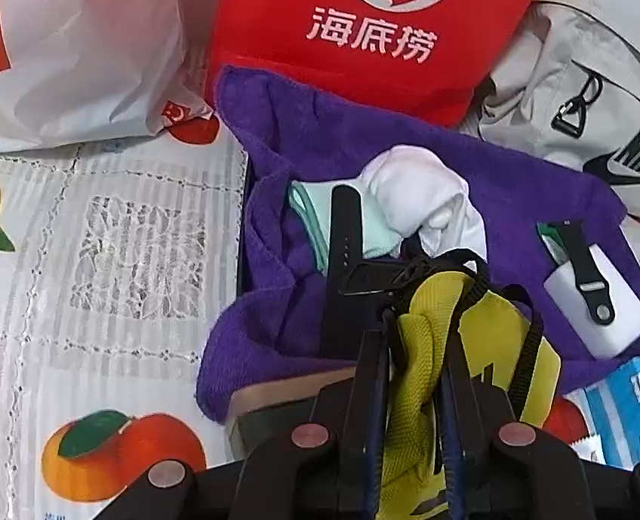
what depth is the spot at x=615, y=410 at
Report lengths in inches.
10.0 inches

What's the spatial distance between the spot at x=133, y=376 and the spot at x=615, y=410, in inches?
11.6 inches

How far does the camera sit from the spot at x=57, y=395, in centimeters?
20.1 centimeters

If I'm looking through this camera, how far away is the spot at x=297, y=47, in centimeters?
31.2 centimeters

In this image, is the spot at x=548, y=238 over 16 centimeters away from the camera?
yep

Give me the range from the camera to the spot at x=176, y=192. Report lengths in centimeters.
29.4 centimeters

